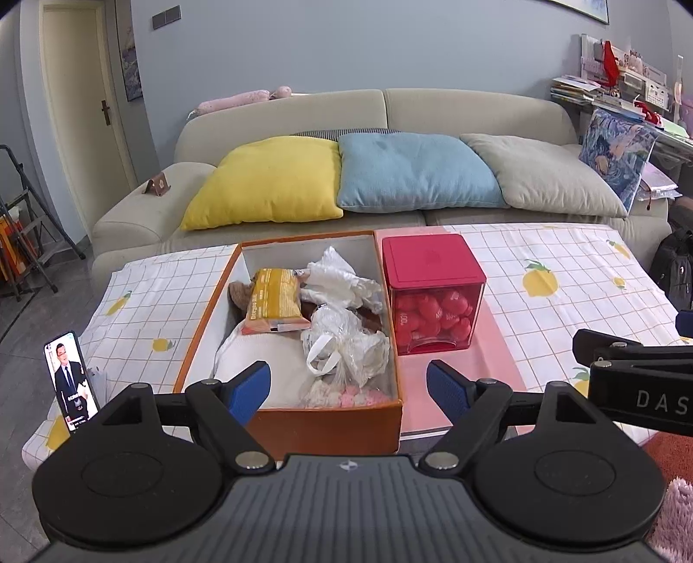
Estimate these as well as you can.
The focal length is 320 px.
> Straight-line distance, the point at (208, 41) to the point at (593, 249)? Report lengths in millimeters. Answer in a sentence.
From the point at (208, 41) to the point at (593, 249) it is 1754 mm.
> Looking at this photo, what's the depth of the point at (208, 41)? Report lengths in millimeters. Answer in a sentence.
The depth of the point at (208, 41) is 1116 mm.
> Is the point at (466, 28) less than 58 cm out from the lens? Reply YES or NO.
NO
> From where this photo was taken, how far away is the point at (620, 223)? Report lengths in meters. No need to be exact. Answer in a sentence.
Measured from the camera, the point at (620, 223) is 0.71 m away.
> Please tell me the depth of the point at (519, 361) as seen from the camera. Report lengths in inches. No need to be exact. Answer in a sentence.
The camera sees the point at (519, 361) at a depth of 15 in.
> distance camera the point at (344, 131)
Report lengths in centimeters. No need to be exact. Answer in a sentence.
The camera sees the point at (344, 131) at a depth of 113 cm.
